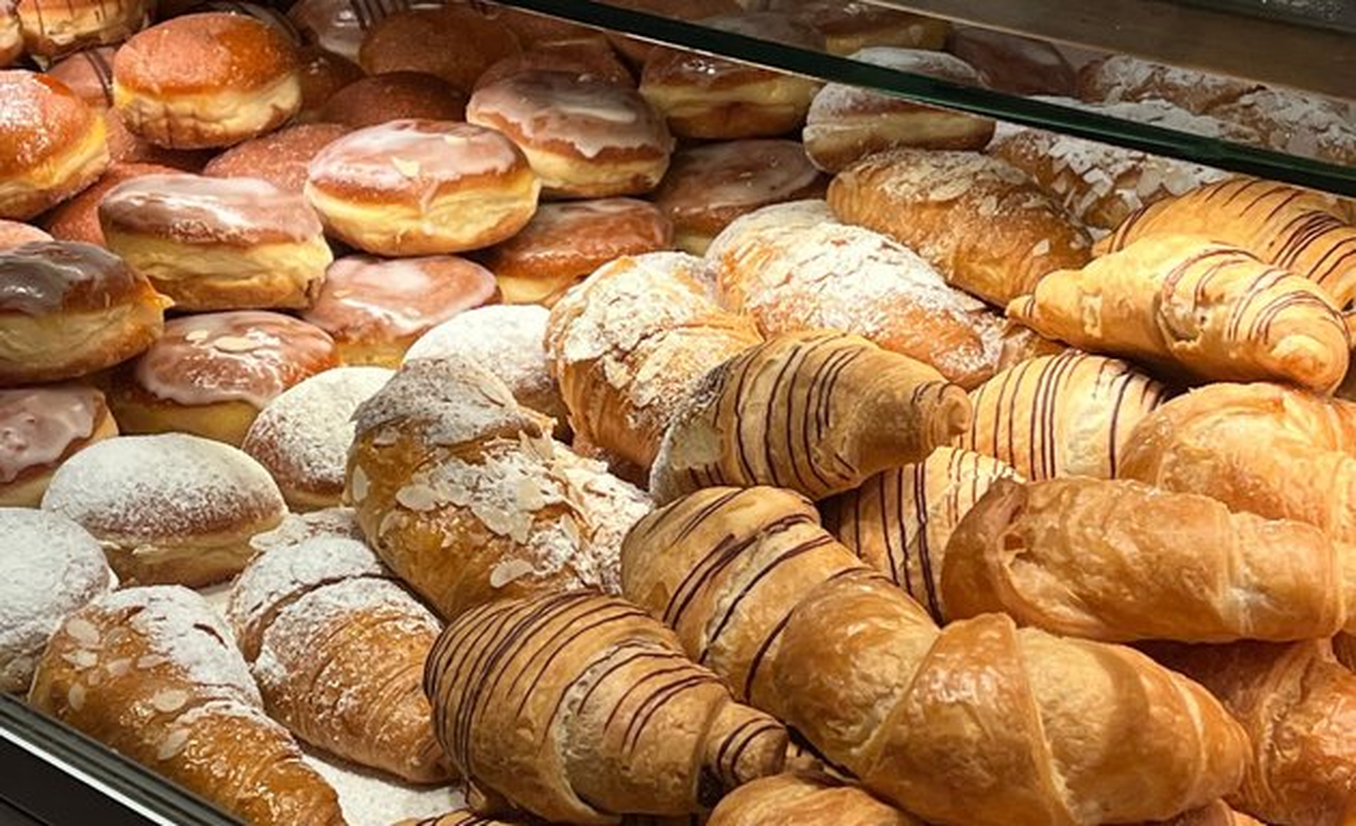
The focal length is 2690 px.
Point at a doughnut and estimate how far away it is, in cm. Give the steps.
Position in the image: (168, 506)
Edge pixels: (48, 489), (280, 521)
Apparent size = √((280 − 48)² + (521 − 489)²) = 234 px
Actual size ≈ 9.0 cm
Distance from the camera = focal length × actual size ÷ apparent size = 2690 × 9.0 ÷ 234 = 103.5 cm
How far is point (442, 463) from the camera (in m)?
0.985
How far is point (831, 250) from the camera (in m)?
1.102
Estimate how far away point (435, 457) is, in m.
0.986
